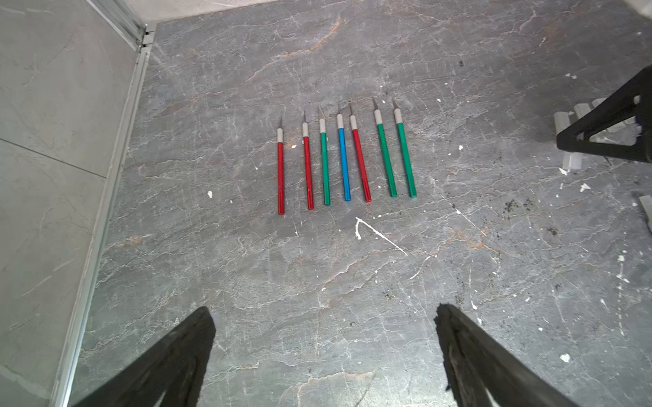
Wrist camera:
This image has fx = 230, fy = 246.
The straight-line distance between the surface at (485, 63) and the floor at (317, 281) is 35.2 centimeters.
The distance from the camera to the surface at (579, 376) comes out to 21.0 centimeters.
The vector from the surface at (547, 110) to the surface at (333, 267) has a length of 32.2 centimeters.
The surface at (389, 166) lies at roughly 28.4 centimeters from the camera.
